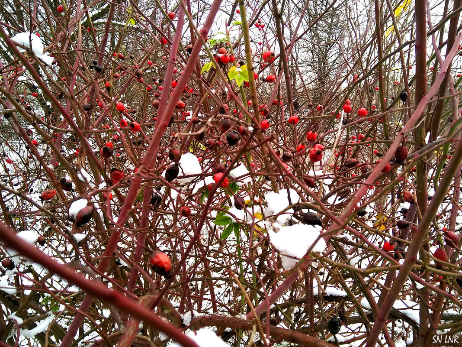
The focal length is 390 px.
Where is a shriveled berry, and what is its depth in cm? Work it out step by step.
Location: (161, 263)
Edges: (154, 252), (168, 275)
Size in the image = √((168 - 154)² + (275 - 252)²) = 27 px
Physical size ≈ 1.7 cm
Depth = focal length · physical size / size in the image = 390 · 1.7 / 27 = 24.6 cm
